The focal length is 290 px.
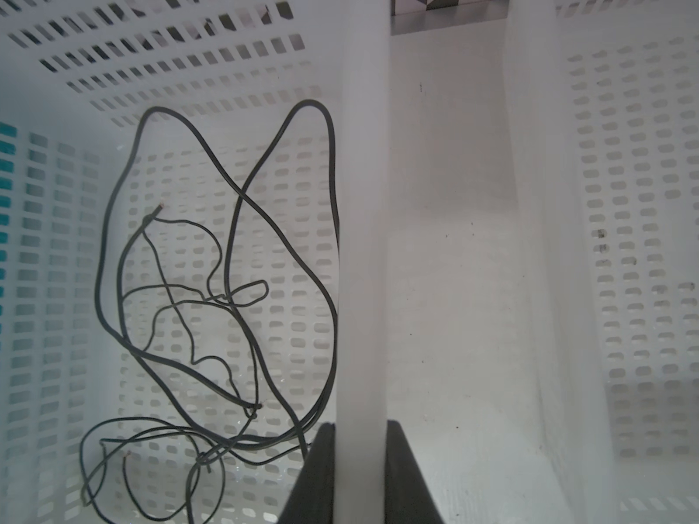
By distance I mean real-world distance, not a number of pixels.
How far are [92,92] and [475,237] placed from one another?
281 millimetres

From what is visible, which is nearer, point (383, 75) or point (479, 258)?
point (383, 75)

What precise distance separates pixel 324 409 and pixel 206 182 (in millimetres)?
179

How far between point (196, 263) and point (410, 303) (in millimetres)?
159

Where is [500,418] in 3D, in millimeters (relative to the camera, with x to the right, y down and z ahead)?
(95, 93, 185)

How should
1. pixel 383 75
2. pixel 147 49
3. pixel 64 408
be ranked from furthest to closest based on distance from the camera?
pixel 64 408, pixel 147 49, pixel 383 75

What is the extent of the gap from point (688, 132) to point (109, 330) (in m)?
0.418

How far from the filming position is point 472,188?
0.205 meters

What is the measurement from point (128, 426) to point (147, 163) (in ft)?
0.627

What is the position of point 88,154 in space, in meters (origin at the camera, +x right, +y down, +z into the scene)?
(-0.196, -0.075, 0.214)

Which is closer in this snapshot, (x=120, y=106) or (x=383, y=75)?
(x=383, y=75)

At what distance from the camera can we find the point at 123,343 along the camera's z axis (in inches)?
8.58

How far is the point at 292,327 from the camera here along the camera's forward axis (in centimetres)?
20.3

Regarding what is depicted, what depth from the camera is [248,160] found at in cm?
21.7

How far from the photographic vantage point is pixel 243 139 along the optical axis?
22.0 cm

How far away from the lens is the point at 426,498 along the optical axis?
0.201 feet

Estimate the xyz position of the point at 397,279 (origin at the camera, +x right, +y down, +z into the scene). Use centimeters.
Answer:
(3.3, 1.1, 20.1)

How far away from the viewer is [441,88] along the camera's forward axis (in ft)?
0.717

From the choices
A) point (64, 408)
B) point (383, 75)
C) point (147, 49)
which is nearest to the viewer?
point (383, 75)

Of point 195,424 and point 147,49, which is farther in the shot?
point 195,424

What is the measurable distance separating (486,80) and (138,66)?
0.236 meters

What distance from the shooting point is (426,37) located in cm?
22.5

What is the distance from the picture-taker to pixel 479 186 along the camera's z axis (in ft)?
0.671
